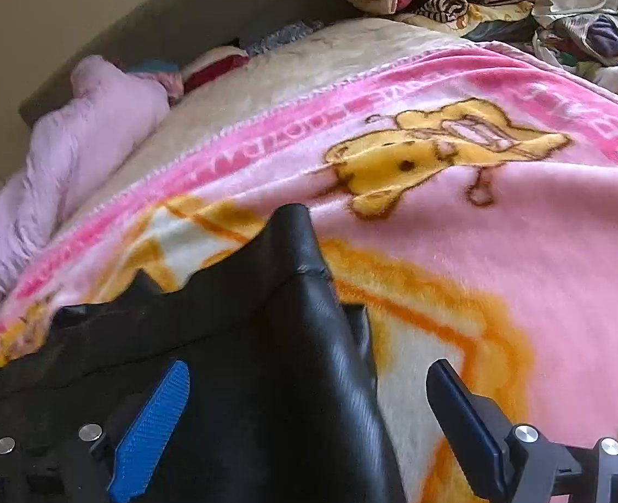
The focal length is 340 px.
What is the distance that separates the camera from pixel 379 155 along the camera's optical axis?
10.60 inches

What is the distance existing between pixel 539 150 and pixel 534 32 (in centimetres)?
131.4

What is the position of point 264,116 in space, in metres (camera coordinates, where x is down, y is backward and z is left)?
(-0.219, -0.513, 0.072)

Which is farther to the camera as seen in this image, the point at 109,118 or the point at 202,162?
the point at 109,118

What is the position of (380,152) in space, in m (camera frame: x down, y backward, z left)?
(-0.085, -0.273, -0.060)

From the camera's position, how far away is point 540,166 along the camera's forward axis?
180 mm

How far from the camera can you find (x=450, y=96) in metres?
0.338

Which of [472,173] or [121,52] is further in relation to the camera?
[121,52]

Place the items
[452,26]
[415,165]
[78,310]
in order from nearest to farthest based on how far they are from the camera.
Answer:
[415,165]
[78,310]
[452,26]

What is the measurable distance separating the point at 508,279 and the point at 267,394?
130 millimetres

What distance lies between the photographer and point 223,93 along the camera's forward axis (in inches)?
36.55

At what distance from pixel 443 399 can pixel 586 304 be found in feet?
0.327

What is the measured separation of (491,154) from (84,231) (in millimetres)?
594

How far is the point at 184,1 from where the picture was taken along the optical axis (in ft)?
4.300

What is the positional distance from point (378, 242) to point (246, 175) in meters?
0.204

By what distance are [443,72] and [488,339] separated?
0.399 meters

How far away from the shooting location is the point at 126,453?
0.199ft

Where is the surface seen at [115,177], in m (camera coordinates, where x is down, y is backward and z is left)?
(-0.203, -0.775, 0.512)

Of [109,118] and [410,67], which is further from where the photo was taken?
[109,118]

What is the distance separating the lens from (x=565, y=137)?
0.206 m

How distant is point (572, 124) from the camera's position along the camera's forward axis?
0.710ft

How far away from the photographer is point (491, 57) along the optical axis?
36.8 cm

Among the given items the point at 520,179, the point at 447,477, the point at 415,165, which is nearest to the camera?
the point at 447,477
